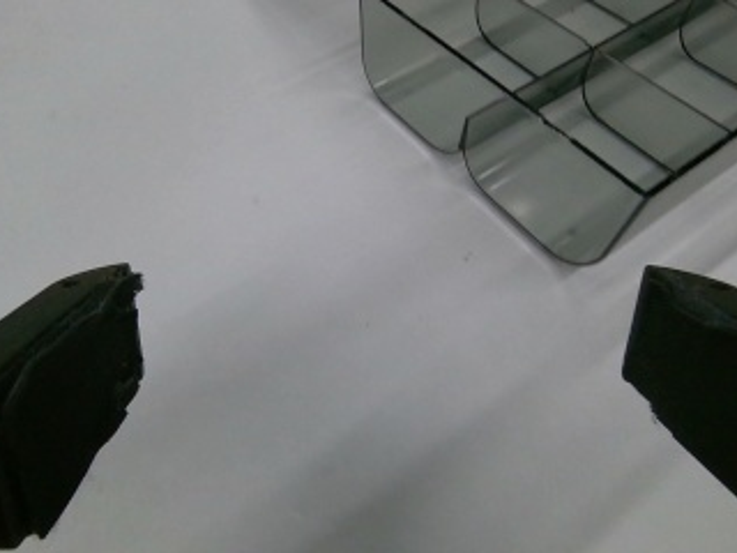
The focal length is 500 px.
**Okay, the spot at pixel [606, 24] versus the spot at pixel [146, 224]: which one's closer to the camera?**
The spot at pixel [146, 224]

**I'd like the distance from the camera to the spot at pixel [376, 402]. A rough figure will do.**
147 mm

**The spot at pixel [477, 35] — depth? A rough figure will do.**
227 mm

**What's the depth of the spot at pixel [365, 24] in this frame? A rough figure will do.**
184 mm

